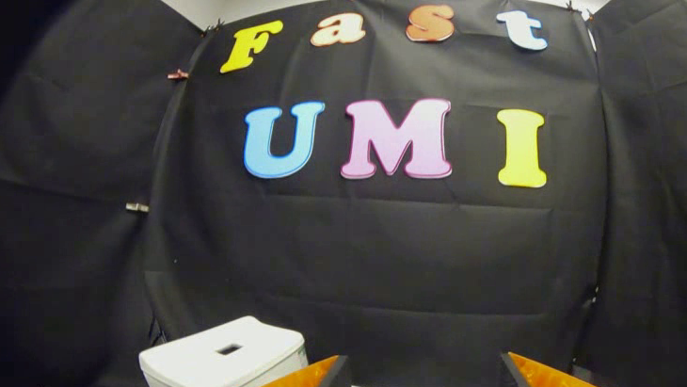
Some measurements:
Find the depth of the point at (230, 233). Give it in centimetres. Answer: 117.0
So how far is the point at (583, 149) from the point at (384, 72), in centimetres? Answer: 82.1
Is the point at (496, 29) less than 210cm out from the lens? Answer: Yes
